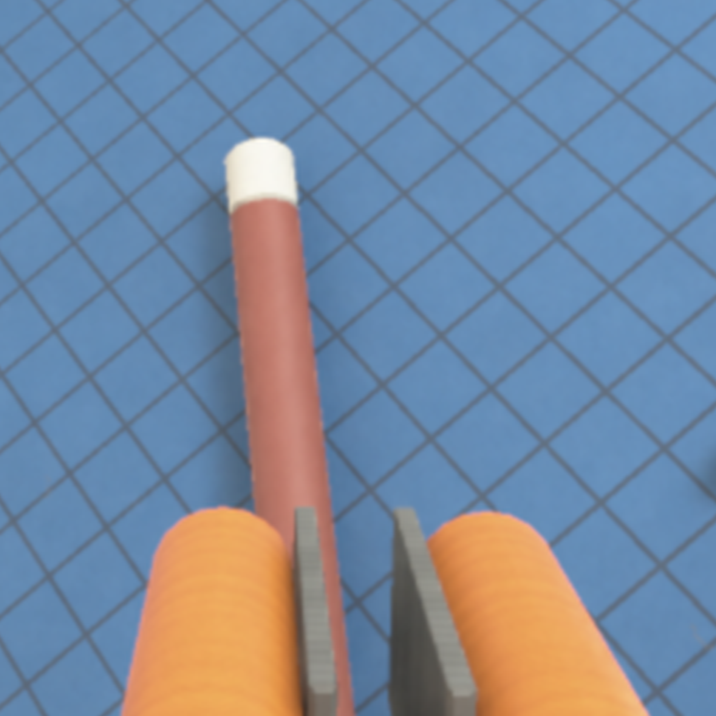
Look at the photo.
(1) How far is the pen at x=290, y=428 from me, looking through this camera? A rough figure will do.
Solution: 0.19 m
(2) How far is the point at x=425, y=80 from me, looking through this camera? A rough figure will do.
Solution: 0.22 m
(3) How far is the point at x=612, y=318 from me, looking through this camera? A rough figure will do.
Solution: 0.20 m
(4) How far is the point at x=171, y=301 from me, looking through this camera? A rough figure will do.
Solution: 0.22 m
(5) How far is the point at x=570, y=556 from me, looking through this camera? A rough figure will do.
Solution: 0.19 m
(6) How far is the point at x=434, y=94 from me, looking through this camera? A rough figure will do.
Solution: 0.22 m
